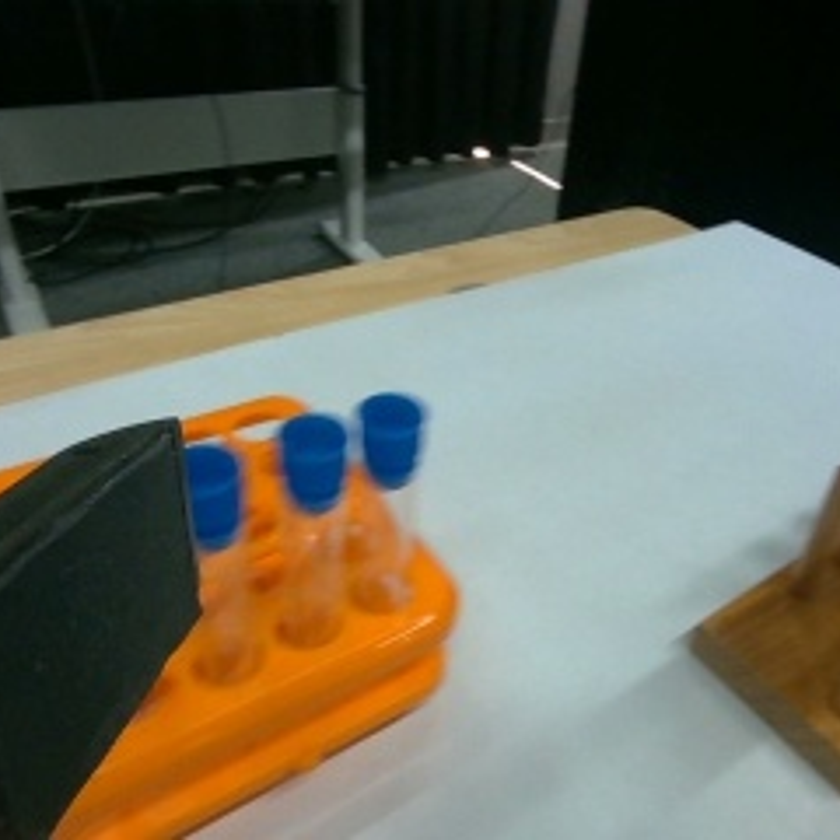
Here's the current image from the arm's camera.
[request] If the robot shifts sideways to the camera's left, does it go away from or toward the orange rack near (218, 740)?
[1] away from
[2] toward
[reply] 2
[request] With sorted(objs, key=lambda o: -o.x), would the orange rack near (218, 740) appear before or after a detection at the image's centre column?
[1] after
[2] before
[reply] 1
